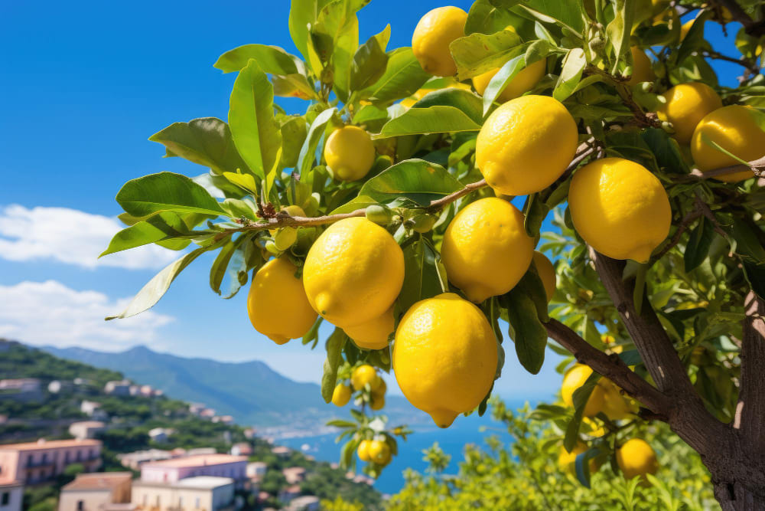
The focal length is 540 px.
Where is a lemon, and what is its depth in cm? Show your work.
Pixel: (445, 357)
Edges: (444, 294), (447, 426)
Apparent size = √((447 - 444)² + (426 - 294)²) = 132 px
Physical size ≈ 8.5 cm
Depth = focal length · physical size / apparent size = 540 · 8.5 / 132 = 34.8 cm
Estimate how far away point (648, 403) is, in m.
0.55
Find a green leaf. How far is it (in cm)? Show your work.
Pixel: (255, 120)
Edges: (250, 59), (267, 195)
Apparent size = √((267 - 250)² + (195 - 59)²) = 137 px
Physical size ≈ 11.1 cm
Depth = focal length · physical size / apparent size = 540 · 11.1 / 137 = 43.8 cm
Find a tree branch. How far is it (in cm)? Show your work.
Pixel: (610, 368)
Edges: (546, 322), (668, 411)
Apparent size = √((668 - 546)² + (411 - 322)²) = 151 px
Physical size ≈ 15.4 cm
Depth = focal length · physical size / apparent size = 540 · 15.4 / 151 = 55.1 cm
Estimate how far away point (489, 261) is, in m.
0.37
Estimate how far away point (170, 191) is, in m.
0.42
